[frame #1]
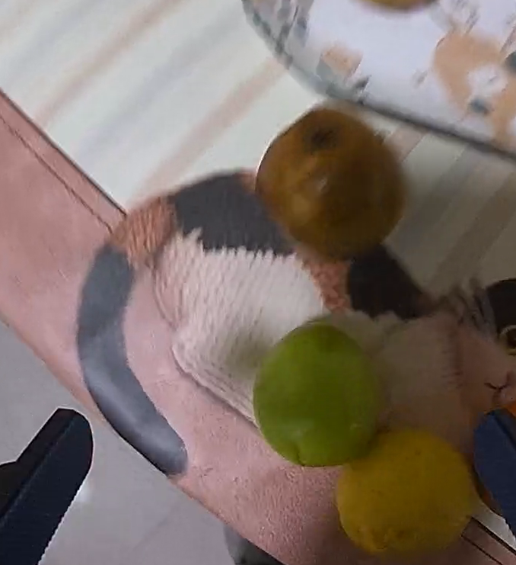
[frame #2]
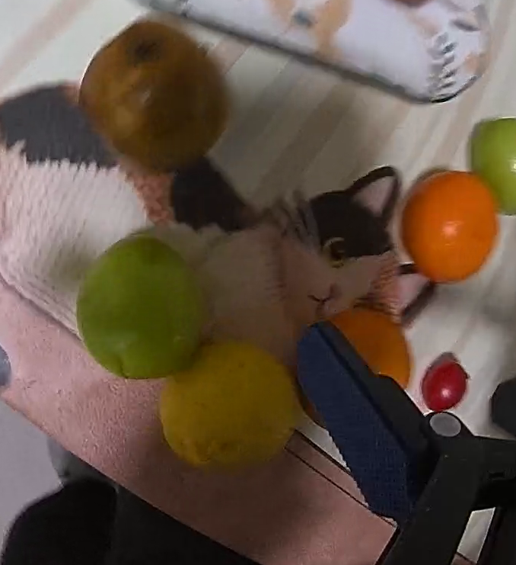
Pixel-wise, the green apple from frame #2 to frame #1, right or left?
right
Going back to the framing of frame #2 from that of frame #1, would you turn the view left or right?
right
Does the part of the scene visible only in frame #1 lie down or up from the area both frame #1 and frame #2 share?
up
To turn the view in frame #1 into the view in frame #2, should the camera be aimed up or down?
down
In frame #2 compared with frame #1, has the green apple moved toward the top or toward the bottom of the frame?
toward the top
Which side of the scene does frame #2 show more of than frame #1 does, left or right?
right
